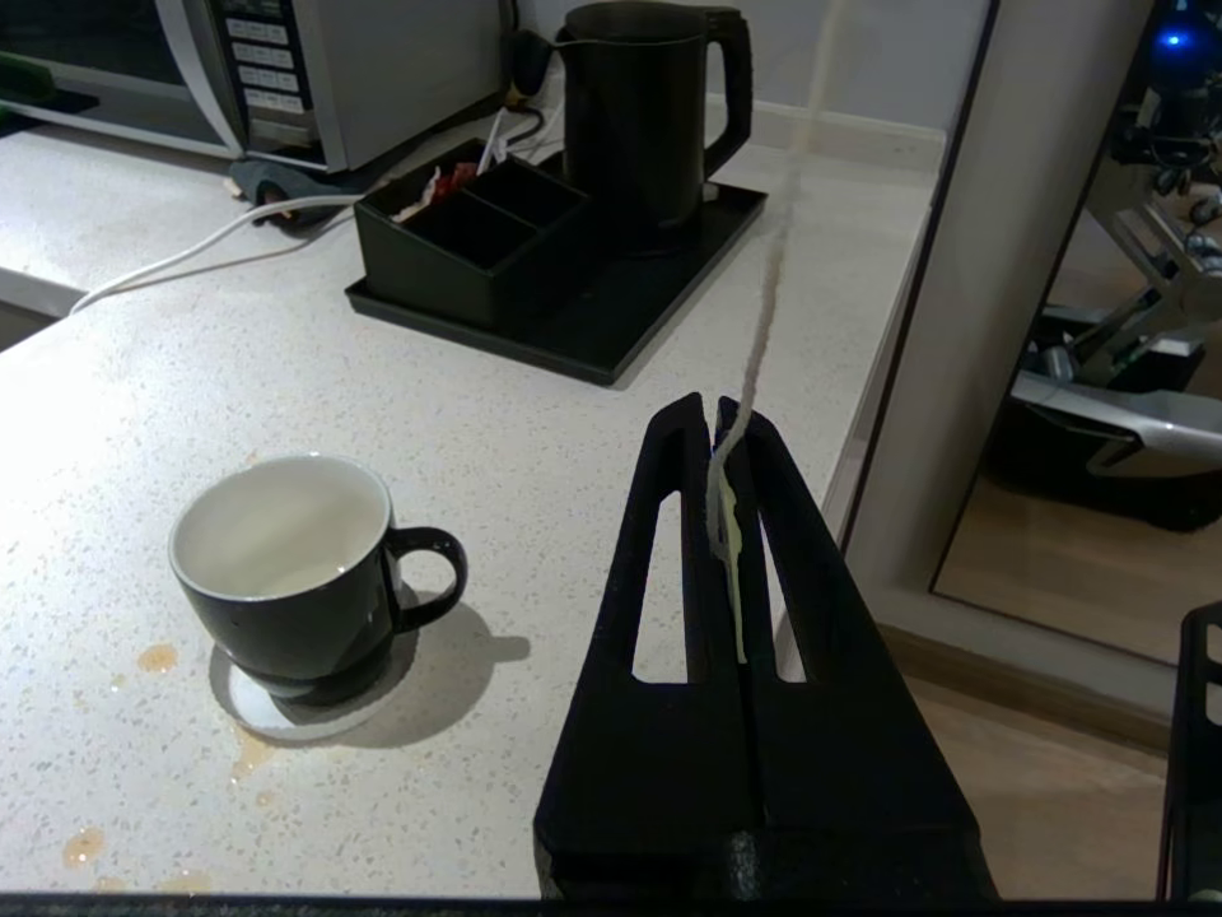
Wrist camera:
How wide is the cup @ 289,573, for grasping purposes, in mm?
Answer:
94 mm.
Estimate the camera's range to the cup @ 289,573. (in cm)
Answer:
34.9 cm.
